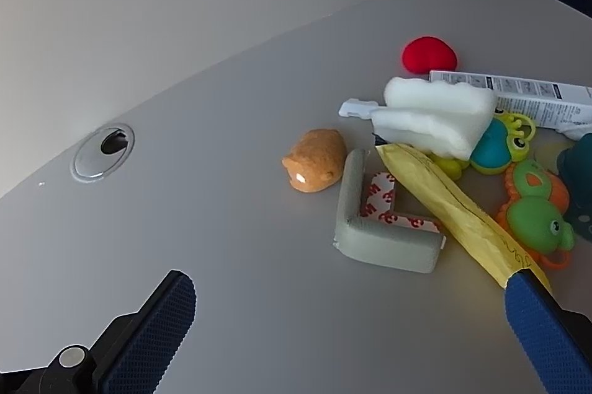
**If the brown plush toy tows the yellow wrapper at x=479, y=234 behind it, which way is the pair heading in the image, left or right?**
left

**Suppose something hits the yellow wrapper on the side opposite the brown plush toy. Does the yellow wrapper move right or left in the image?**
left

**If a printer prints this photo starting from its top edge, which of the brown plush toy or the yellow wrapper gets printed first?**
the brown plush toy

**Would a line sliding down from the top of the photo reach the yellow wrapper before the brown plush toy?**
no

